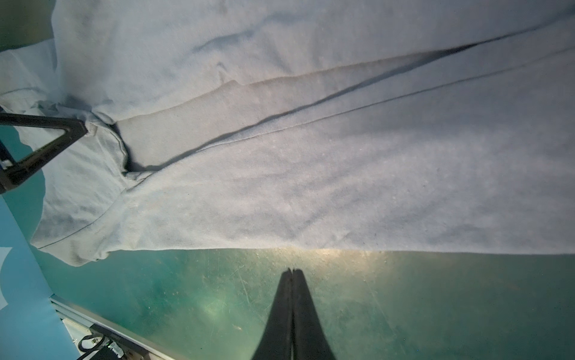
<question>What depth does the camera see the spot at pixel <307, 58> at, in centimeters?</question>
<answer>I'd say 13.5 cm.</answer>
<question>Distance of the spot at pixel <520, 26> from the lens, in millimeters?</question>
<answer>Its depth is about 98 mm.</answer>
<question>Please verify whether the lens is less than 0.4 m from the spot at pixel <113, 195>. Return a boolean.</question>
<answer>True</answer>
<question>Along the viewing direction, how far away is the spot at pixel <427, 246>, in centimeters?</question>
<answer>14.4 cm from the camera.</answer>
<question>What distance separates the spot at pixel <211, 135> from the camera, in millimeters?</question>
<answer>Roughly 184 mm from the viewpoint.</answer>
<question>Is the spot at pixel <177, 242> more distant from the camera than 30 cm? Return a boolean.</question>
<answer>False</answer>
